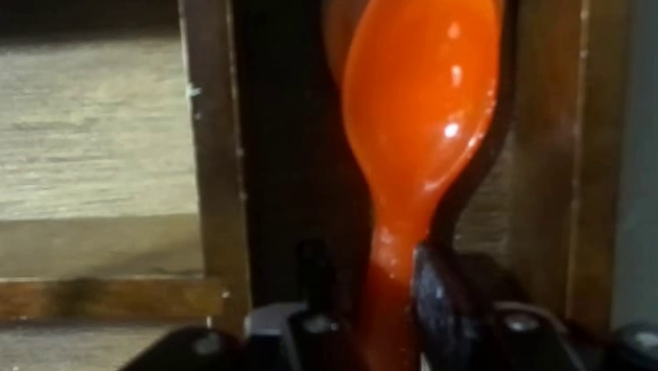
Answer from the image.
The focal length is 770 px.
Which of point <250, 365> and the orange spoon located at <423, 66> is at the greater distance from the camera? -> The orange spoon located at <423, 66>.
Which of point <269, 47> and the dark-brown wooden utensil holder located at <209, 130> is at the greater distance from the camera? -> Point <269, 47>.
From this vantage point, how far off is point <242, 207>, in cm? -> About 14.4 cm.
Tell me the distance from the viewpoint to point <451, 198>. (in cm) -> Its depth is about 18.6 cm.
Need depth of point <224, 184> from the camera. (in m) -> Roughly 0.143 m from the viewpoint.
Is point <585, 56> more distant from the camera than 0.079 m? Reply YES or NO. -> YES
